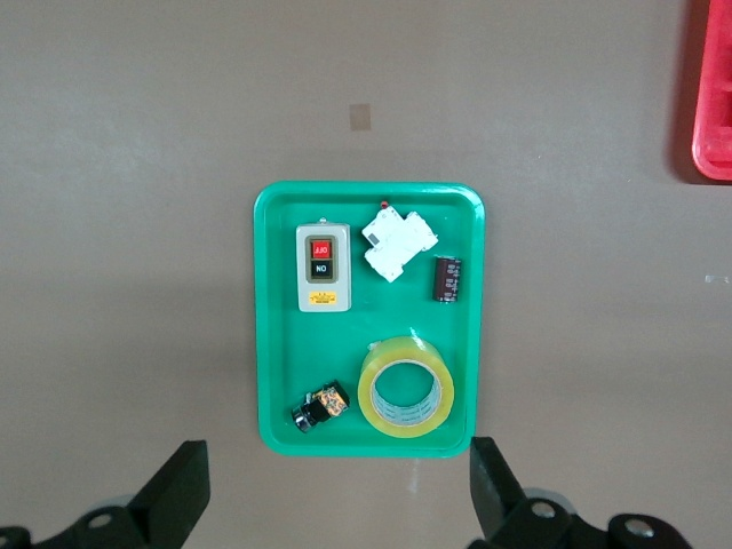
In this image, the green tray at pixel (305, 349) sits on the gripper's left.
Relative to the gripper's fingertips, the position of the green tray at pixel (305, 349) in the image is higher.
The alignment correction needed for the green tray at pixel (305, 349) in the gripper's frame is 2.7 inches left and 2.3 inches down.
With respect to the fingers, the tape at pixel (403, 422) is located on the right.
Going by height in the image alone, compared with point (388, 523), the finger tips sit higher.
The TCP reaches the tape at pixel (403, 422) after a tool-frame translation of 1.9 inches right, 5.4 inches down and 13.7 inches forward.
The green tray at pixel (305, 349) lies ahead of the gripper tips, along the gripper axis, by 15.1 inches.
